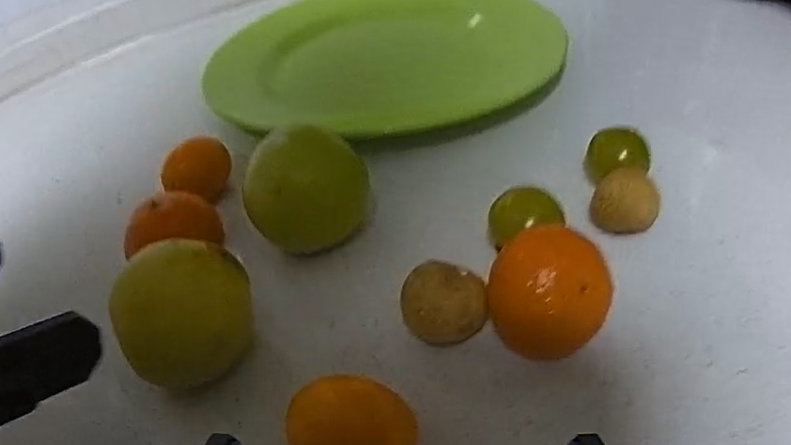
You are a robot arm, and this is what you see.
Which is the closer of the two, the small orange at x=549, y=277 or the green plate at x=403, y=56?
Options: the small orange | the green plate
the small orange
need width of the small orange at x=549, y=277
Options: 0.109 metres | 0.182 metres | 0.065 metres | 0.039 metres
0.039 metres
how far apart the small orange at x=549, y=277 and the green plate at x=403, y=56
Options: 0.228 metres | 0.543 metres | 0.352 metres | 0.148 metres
0.228 metres
